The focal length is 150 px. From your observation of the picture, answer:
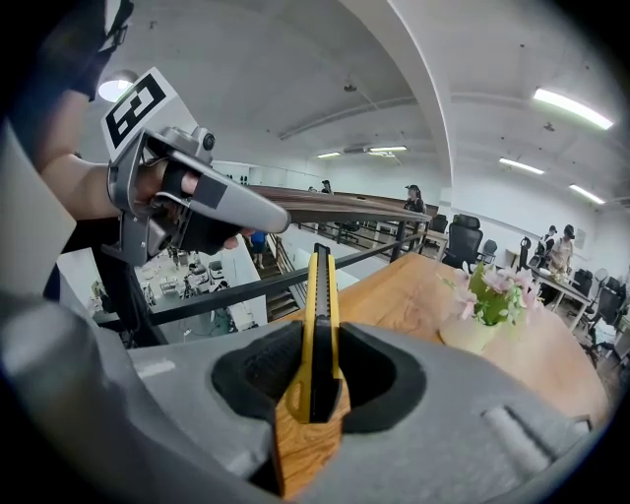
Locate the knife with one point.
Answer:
(321, 315)

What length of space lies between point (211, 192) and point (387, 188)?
6325 millimetres

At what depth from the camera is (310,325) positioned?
9.3 cm

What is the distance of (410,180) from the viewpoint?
187.88 inches

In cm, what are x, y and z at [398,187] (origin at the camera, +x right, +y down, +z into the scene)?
(305.1, -234.0, 504.3)

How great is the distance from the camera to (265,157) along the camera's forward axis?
5.15m

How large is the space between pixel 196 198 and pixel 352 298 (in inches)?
16.41

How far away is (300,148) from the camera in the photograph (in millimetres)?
5669

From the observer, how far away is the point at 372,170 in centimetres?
541.6

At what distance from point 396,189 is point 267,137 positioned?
537.8cm

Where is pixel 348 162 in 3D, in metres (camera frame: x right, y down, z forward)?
(1.320, -3.709, 5.823)

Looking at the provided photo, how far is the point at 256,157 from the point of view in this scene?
4940 mm

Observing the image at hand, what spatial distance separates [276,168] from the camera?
553.2 centimetres

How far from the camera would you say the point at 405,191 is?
4.91m
